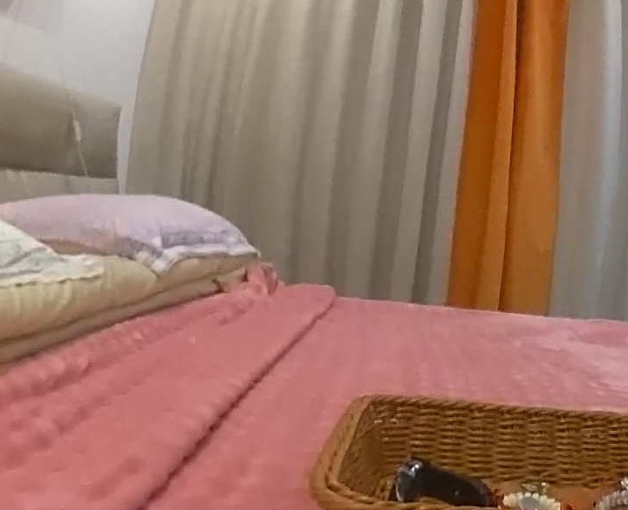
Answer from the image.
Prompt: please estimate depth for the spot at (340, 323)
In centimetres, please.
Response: 107.7 cm

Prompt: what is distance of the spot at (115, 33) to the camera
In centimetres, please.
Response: 194.3 cm

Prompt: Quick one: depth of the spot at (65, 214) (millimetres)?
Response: 898 mm

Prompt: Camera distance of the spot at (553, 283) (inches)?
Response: 79.0 in

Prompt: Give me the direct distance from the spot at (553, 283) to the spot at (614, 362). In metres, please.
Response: 1.257 m

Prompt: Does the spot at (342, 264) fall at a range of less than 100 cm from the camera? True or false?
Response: false

